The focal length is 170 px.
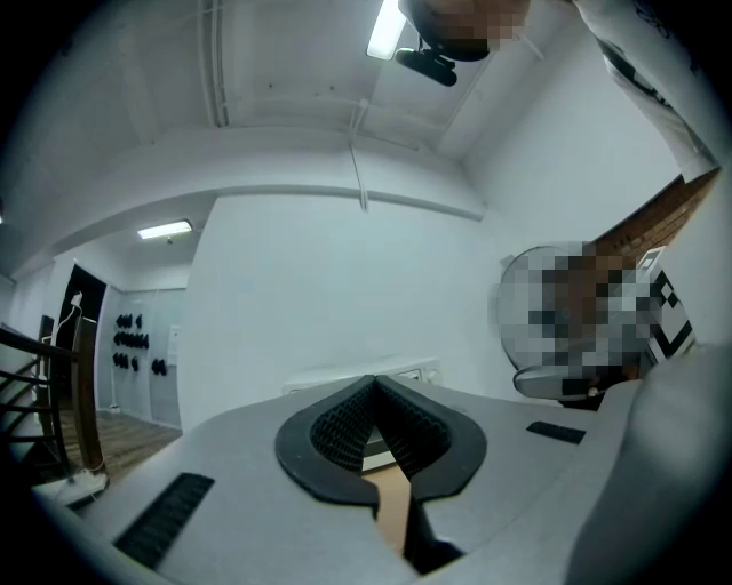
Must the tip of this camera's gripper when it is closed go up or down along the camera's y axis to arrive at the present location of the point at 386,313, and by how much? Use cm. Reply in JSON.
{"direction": "down", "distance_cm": 6.5}

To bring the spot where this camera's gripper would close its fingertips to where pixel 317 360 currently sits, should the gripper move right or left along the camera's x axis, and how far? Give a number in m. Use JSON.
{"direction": "left", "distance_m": 0.242}

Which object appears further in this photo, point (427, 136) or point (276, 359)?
point (427, 136)

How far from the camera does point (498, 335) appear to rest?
1.02 meters

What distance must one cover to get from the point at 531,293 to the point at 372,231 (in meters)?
1.01

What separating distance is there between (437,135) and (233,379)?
2.74 m

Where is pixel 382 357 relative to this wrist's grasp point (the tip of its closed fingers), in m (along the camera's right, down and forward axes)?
(0.046, 0.262, 0.672)

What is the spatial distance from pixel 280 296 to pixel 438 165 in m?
2.15

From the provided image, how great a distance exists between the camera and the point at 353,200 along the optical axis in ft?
3.78

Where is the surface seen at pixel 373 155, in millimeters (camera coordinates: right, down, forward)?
(21, -1294, 1406)

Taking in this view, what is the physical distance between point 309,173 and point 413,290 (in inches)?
44.37

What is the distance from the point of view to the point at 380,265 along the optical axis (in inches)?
38.63

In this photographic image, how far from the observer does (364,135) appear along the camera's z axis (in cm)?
150.0

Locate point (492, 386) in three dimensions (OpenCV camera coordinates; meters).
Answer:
(0.747, 0.596, 0.854)

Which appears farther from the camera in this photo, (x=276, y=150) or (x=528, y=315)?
(x=276, y=150)

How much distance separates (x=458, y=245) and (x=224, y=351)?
1.61m

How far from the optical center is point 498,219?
1536mm

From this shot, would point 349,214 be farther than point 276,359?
Yes

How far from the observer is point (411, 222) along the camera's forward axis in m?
1.21

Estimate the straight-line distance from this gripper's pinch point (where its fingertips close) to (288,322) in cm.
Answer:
73.3

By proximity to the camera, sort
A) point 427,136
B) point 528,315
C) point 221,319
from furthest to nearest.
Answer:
point 427,136 → point 528,315 → point 221,319

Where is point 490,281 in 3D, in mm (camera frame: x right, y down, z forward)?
(932, -70, 1197)

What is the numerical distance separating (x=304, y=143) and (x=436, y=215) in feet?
4.56

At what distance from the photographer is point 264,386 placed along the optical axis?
1.963 feet

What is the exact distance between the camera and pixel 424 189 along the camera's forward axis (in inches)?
53.93

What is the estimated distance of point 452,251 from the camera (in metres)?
1.20

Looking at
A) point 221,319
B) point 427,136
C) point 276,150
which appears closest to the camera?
point 221,319
